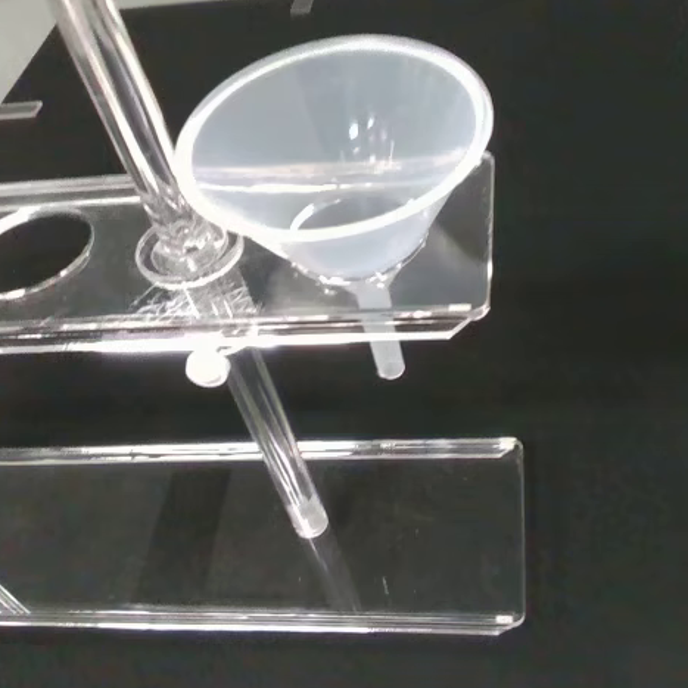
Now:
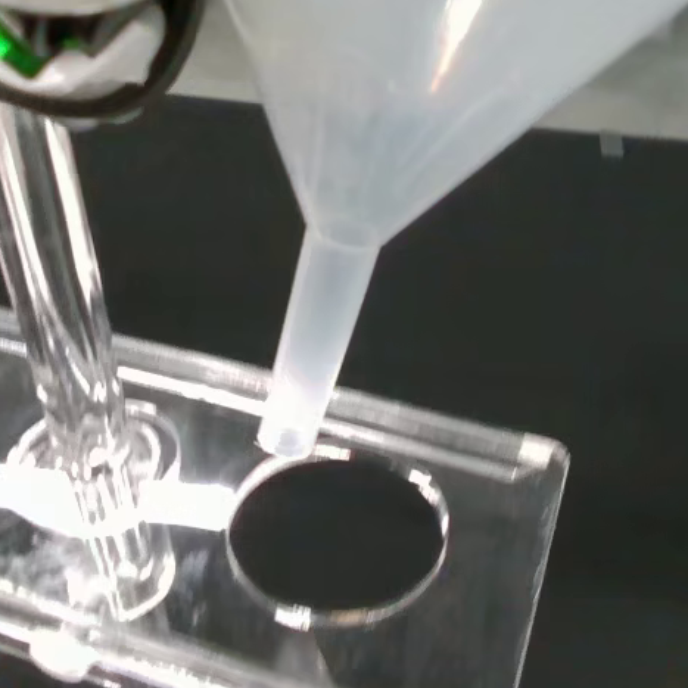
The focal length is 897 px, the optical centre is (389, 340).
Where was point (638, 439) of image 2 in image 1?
[638, 259]
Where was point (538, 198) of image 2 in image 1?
[535, 37]
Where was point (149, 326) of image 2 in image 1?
hidden
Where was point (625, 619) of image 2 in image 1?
[628, 419]
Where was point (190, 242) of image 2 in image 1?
hidden
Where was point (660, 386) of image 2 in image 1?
[659, 205]
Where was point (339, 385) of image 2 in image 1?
hidden
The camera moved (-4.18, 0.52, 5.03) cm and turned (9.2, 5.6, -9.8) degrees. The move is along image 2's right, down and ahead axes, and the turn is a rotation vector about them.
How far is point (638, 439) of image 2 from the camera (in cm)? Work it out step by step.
Match in image 1: (638, 259)
Lens distortion: small
With the camera's turn undone = (638, 259) rotated by (-9.2, -5.6, 9.8) degrees = (544, 438)
Parallax in x = 544 - 638 = -94 px
Pixels from centre = 544 - 389 = 155 px
Depth = (focal length * move right - pixels from centre * move ahead) / parallax = (897 * (-4.18) - 155 * 5.03) / (-94) = (-3749.46 - 779.65) / (-94) = -4529.11 / (-94) = 48.2 cm
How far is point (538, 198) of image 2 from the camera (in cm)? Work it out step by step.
Match in image 1: (535, 37)
Lens distortion: small
With the camera's turn undone = (535, 37) rotated by (-9.2, -5.6, 9.8) degrees = (477, 213)
Parallax in x = 477 - 538 = -61 px
Pixels from centre = 477 - 389 = 88 px
Depth = (focal length * move right - pixels from centre * move ahead) / parallax = (897 * (-4.18) - 88 * 5.03) / (-61) = (-3749.46 - 442.64) / (-61) = -4192.1 / (-61) = 68.7 cm
